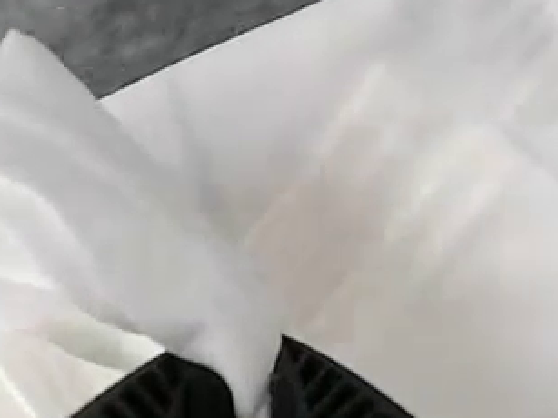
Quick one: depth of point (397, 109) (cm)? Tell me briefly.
Around 21.0 cm.

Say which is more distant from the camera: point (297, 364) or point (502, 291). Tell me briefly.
Point (502, 291) is farther.

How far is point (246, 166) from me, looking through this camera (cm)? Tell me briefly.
I'd estimate 20.8 cm.

